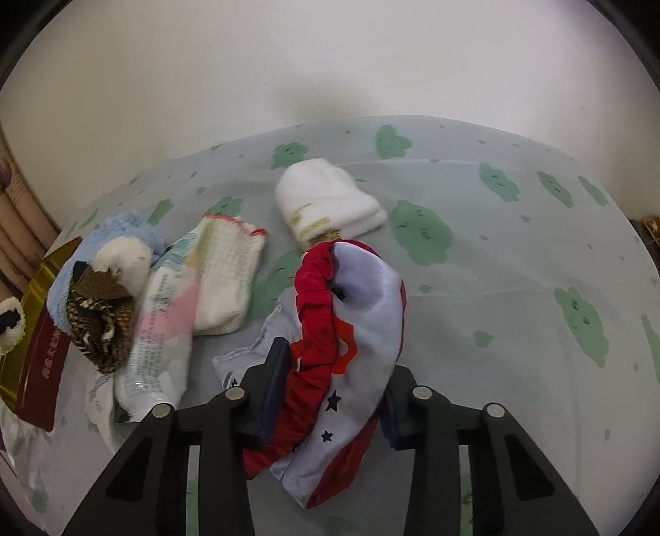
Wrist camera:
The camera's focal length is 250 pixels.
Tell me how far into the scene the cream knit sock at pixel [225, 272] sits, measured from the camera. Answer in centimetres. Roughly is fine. around 15cm
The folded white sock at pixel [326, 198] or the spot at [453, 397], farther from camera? the folded white sock at pixel [326, 198]
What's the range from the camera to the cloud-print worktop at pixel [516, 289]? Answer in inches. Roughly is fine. around 5in
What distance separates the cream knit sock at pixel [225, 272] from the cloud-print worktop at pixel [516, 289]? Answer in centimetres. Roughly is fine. around 18cm
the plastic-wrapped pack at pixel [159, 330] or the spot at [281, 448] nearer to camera the spot at [281, 448]
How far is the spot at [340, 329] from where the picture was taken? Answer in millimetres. around 94mm
